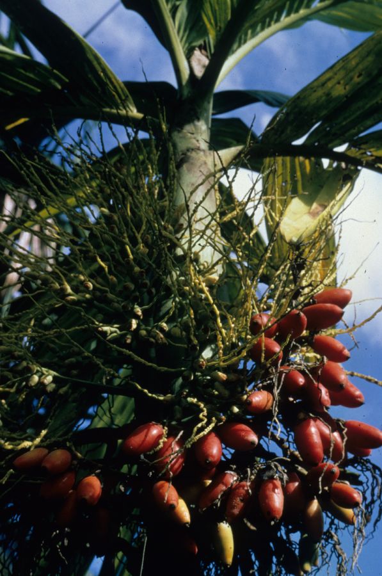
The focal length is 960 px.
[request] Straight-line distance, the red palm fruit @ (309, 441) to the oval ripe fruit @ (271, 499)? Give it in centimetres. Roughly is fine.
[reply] 8 cm or so.
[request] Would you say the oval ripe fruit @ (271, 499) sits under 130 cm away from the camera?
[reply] Yes.
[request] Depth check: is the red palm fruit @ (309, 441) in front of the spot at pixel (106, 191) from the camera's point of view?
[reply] Yes.
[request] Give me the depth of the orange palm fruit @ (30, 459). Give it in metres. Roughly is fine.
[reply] About 1.04 m.
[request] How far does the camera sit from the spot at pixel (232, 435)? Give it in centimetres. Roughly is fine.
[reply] Estimated at 105 cm.
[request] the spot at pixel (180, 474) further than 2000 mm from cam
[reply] No.
